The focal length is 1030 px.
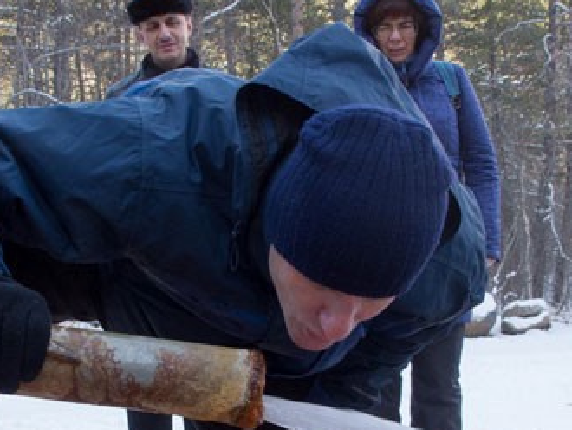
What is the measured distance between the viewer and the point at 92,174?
1.89 m

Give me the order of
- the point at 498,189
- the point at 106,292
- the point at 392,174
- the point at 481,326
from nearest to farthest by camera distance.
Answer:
1. the point at 392,174
2. the point at 106,292
3. the point at 498,189
4. the point at 481,326

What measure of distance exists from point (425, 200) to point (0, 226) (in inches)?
31.2

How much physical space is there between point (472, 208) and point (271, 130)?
54 cm

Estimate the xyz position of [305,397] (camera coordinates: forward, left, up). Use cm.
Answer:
(226, -4, -40)

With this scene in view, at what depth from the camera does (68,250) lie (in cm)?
194

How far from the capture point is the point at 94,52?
24605 mm

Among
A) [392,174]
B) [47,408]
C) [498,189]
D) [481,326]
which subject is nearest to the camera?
[392,174]

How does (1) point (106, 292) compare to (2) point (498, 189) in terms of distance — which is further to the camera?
(2) point (498, 189)

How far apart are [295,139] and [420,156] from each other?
0.25 m

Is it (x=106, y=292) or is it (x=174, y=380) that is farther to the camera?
(x=106, y=292)

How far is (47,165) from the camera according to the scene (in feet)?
6.27

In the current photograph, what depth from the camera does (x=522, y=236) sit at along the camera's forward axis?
22.1m

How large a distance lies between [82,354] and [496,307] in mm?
11386

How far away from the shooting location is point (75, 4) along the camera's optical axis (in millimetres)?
20631

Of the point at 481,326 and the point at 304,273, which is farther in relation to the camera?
the point at 481,326

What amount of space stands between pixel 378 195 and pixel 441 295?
1.44ft

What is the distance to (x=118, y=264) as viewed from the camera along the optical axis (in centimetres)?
219

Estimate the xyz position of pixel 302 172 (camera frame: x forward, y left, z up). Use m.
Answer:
(1.71, -0.03, 0.07)

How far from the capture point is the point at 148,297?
2158 millimetres

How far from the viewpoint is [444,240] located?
1994 millimetres

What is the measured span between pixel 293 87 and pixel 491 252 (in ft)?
7.15

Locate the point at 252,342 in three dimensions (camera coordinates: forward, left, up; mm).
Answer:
(2023, 66, -251)
